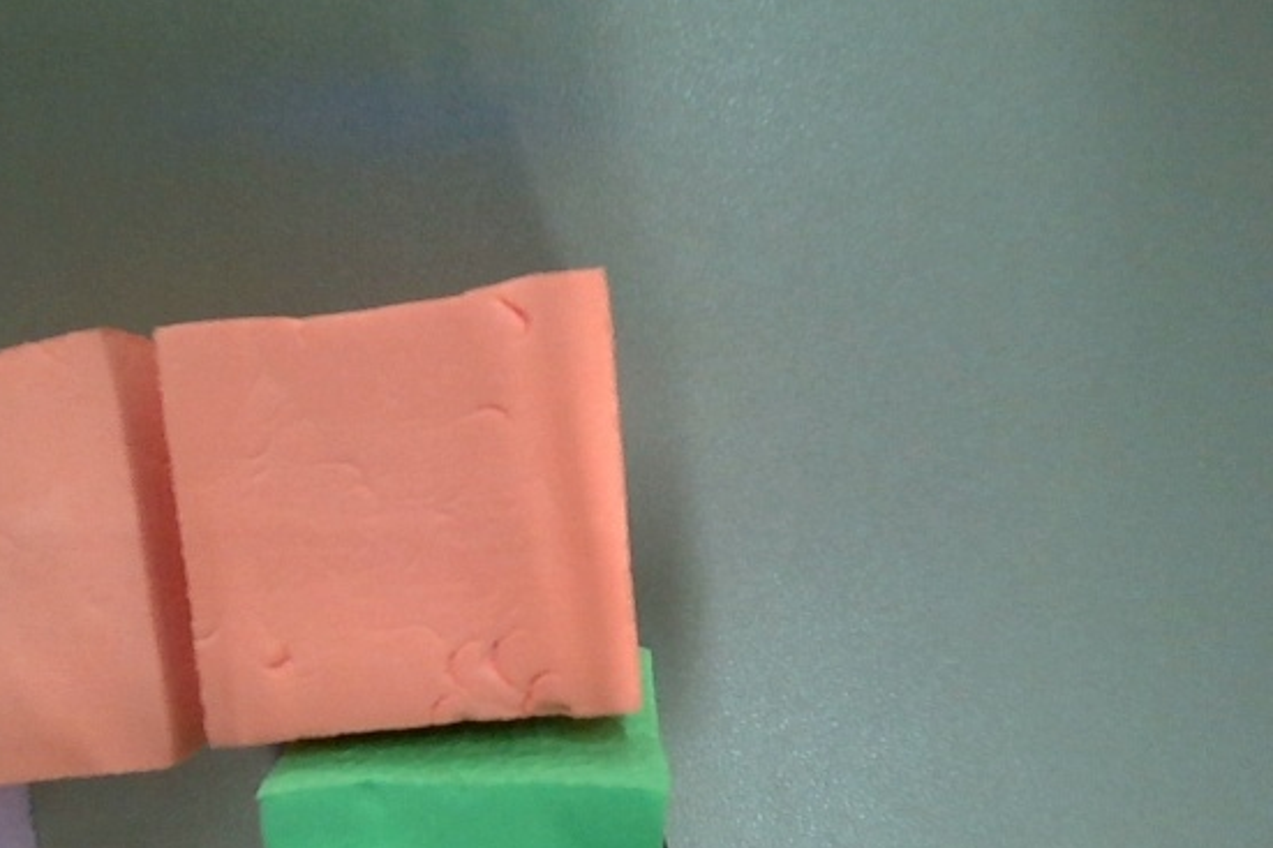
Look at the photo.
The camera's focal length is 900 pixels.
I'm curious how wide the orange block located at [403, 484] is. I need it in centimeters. 5.9 centimeters.
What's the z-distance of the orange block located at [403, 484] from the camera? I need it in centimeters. 11.8 centimeters.
